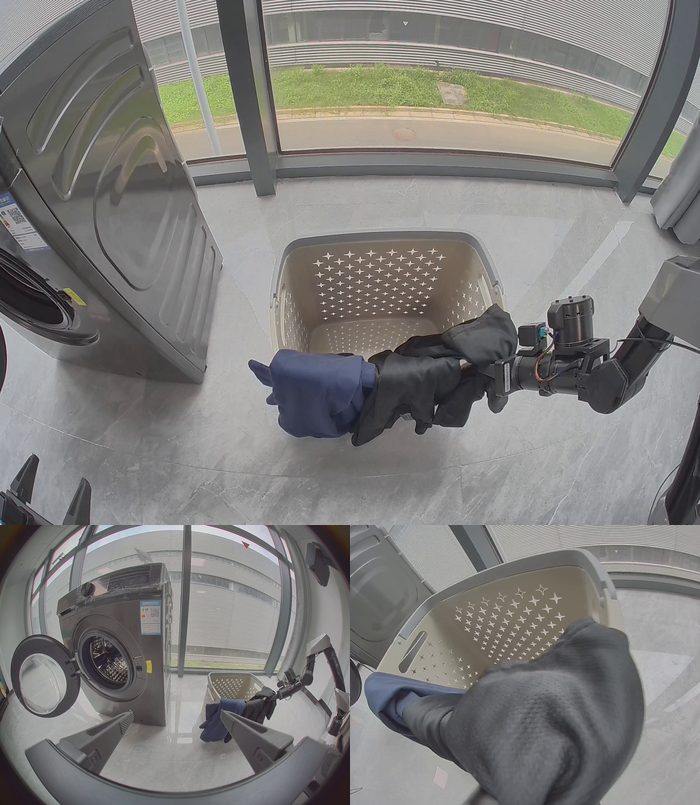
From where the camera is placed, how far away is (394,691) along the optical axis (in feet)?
0.524

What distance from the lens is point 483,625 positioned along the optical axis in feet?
1.126

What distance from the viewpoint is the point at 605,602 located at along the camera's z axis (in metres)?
0.089

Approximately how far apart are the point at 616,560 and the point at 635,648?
0.500 metres

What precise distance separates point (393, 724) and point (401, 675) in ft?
0.466

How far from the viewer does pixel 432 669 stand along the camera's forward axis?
32.7cm

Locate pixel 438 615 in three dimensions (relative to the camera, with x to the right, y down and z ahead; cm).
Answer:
(-20.9, -12.5, 32.1)

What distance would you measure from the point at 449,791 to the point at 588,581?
2.128 ft

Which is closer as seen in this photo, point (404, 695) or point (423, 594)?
point (404, 695)

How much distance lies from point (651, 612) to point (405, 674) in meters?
0.854

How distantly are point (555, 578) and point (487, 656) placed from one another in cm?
31.3

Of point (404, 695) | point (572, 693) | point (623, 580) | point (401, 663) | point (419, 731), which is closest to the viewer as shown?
point (572, 693)

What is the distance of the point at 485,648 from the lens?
422 mm

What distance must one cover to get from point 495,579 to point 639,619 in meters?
0.563

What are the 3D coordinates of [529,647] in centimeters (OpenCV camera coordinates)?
(1.0, -4.4, 37.1)

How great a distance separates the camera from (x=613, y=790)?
0.235 metres

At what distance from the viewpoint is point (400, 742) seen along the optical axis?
0.550m

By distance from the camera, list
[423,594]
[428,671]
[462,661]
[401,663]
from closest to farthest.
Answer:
[401,663]
[428,671]
[462,661]
[423,594]

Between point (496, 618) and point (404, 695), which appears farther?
point (496, 618)

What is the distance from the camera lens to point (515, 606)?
0.899ft

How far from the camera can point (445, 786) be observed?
0.360m

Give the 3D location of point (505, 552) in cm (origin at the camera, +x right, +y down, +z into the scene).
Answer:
(-10.9, -63.2, 70.5)
